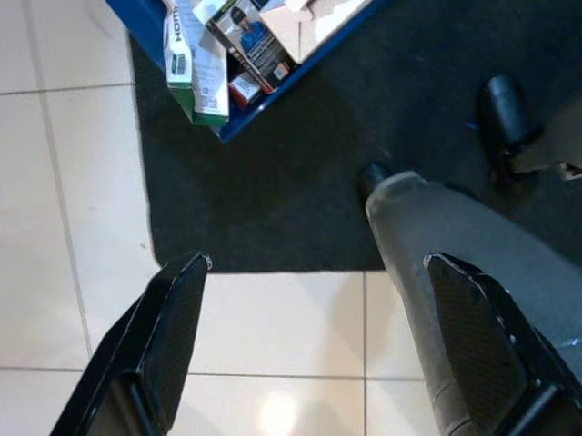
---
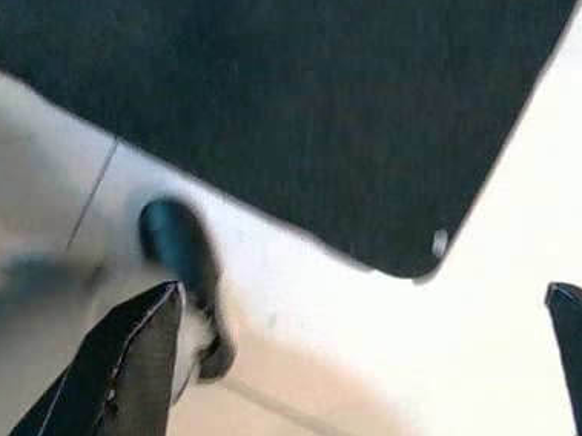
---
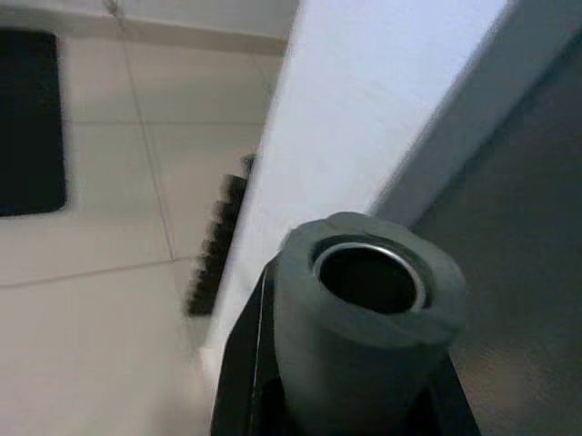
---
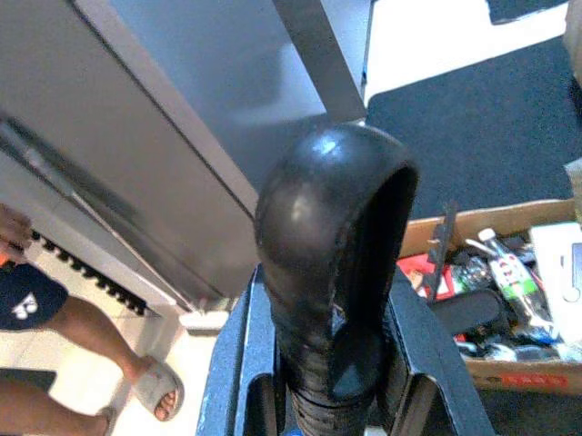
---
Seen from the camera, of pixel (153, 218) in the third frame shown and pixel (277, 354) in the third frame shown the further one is pixel (153, 218) in the third frame shown.
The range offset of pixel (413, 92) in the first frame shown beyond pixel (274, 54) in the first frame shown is 9.9 cm.
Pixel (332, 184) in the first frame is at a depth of 61.0 cm.
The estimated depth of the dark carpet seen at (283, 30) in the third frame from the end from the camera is 64.2 cm.
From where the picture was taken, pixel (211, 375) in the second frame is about 67.8 cm away.
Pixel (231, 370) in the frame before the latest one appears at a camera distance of 6.4 cm.
